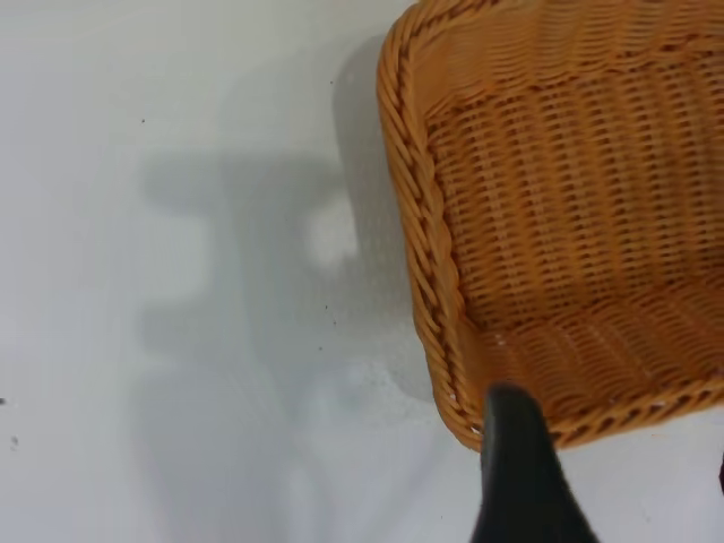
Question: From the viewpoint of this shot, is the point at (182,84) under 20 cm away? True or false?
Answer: false

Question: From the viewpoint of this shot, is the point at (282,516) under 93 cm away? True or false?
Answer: true

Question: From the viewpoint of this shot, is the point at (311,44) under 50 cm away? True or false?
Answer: true

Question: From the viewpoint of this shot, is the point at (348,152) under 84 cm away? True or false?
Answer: true

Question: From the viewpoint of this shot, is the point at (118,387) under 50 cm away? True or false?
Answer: true

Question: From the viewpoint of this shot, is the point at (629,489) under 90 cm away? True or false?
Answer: true

